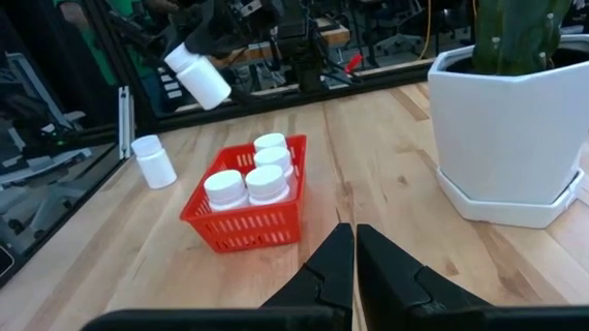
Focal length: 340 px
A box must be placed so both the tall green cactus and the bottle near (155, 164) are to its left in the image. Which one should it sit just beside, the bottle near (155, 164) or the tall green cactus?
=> the tall green cactus
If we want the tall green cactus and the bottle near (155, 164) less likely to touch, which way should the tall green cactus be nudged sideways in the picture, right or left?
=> right
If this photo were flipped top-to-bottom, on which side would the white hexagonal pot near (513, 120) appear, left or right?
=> right
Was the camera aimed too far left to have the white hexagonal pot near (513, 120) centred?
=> yes
